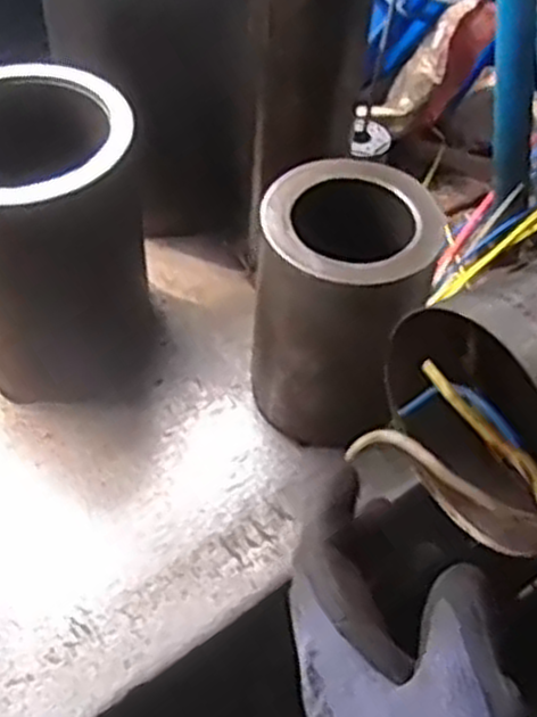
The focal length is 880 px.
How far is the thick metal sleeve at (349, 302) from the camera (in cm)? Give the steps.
Endpoints: (356, 159), (339, 447)
Real size ≈ 15.4 cm
Size in pixels = √((356 - 339)² + (447 - 159)²) = 289 px
Distance = focal length × real size / size in pixels = 880 × 15.4 / 289 = 46.9 cm
